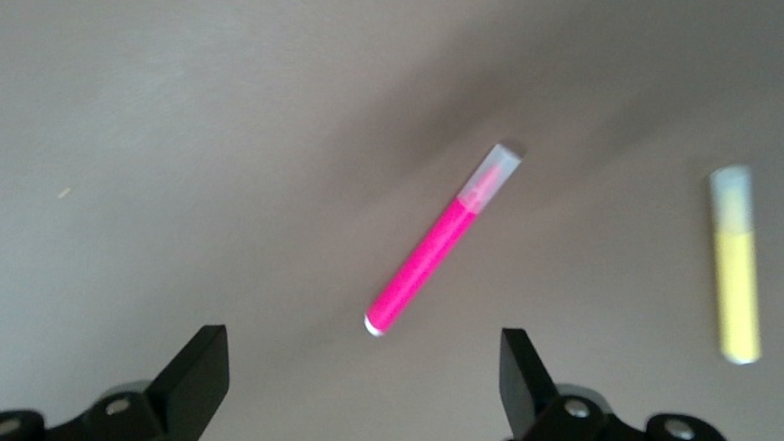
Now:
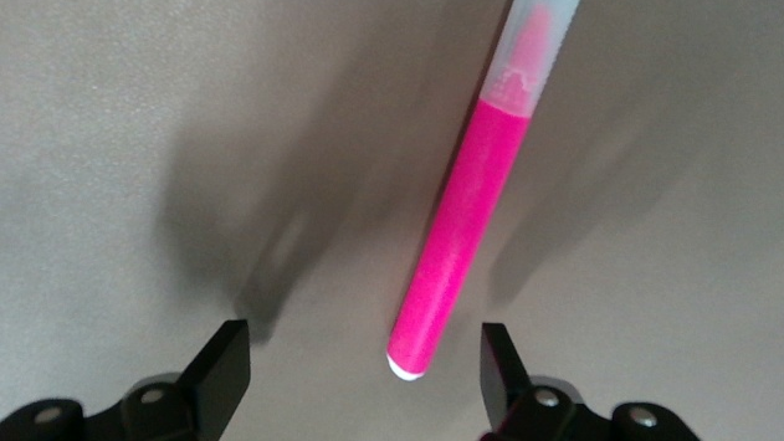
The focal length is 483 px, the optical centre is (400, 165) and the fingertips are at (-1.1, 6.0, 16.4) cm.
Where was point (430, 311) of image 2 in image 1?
[399, 295]
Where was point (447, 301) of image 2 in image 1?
[412, 292]
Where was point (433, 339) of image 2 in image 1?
[400, 312]
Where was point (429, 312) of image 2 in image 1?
[398, 296]
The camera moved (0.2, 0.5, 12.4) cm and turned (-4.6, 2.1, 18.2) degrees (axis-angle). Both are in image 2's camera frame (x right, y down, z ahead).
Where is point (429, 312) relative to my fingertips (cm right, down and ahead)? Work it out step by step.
Match in image 1: (398, 296)
Lens distortion: small
Without the rotation = (398, 296) rotated by (4.6, -2.1, -18.2) degrees = (415, 253)
Disparity in y = 253 − 312 = -59 px
Pixels from centre = 253 − 165 = 88 px
Depth = (focal length × move down − pixels from centre × move ahead) / disparity = (483 × 0.5 − 88 × 12.4) / (-59) = (241.5 − 1091.2) / (-59) = -849.7 / (-59) = 14.4 cm
Right of the camera = (x − centre x) × depth / focal length = (429 − 400) × 14.4 / 483 = 0.9 cm
Down from the camera = (y − centre y) × depth / focal length = (312 − 165) × 14.4 / 483 = 4.4 cm
From the fingertips = (right, down, depth) − fingertips = (0.9, 4.4, 14.4) − (-1.1, 6.0, 16.4) = (2.0, -1.6, -2.0) cm
Between the fingers? maybe
